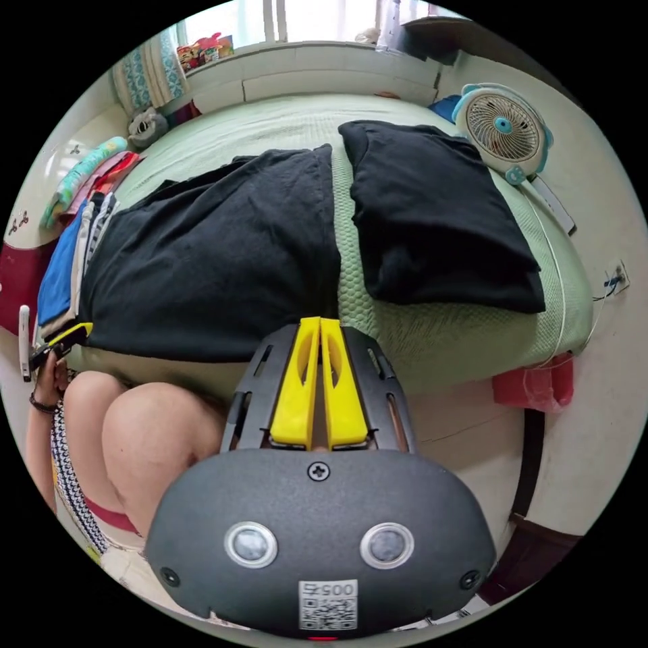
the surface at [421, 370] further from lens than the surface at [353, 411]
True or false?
true
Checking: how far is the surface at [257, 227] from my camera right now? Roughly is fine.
around 0.18 m
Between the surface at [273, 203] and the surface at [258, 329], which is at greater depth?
the surface at [273, 203]
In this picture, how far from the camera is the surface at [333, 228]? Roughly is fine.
around 0.17 m
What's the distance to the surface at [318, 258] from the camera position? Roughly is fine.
around 0.17 m
